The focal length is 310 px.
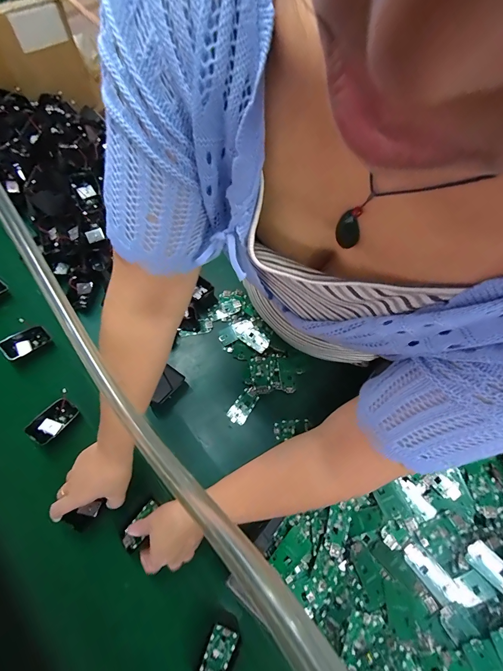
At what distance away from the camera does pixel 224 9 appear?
14.5 cm

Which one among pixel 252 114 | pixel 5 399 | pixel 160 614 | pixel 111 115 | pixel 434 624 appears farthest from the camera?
pixel 5 399

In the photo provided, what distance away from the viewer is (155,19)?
0.156 metres

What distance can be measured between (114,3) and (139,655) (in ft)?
3.239

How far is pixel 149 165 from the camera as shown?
0.205m

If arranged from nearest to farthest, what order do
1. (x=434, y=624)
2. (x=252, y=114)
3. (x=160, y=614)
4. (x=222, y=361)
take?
(x=252, y=114)
(x=434, y=624)
(x=222, y=361)
(x=160, y=614)

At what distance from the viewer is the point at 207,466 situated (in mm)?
480

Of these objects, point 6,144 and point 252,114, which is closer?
point 252,114

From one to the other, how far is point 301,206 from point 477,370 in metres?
0.155

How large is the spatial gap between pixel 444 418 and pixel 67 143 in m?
0.804

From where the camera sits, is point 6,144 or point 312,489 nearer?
point 312,489

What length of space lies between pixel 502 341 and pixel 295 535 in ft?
1.228

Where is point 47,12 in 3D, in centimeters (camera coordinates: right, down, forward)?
(-42.8, -67.9, 65.3)

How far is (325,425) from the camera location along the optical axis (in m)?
0.326

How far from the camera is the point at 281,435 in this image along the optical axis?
0.507m

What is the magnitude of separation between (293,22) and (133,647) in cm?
99.6

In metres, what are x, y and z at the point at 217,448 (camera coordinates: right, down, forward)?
(-0.054, 0.180, 0.495)

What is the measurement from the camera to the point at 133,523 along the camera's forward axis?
42.4 cm

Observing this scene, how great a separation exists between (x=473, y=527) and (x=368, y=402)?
329 mm

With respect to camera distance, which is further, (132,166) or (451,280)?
(132,166)

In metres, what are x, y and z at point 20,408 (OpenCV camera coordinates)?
(-1.011, 0.321, 1.361)

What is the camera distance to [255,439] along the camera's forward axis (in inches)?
19.82

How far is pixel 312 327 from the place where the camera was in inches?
11.87
